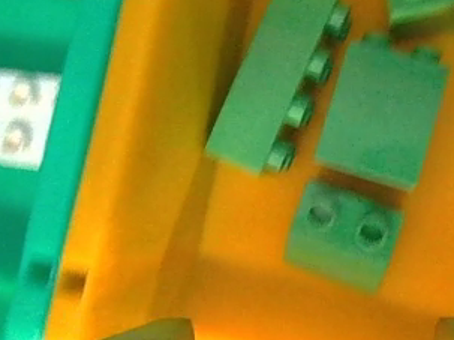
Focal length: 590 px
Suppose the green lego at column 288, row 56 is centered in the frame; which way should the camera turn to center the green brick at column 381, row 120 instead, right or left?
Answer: right
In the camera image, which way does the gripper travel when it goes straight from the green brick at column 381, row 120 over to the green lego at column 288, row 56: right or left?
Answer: left
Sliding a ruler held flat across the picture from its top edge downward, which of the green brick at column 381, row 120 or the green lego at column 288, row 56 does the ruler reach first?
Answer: the green lego
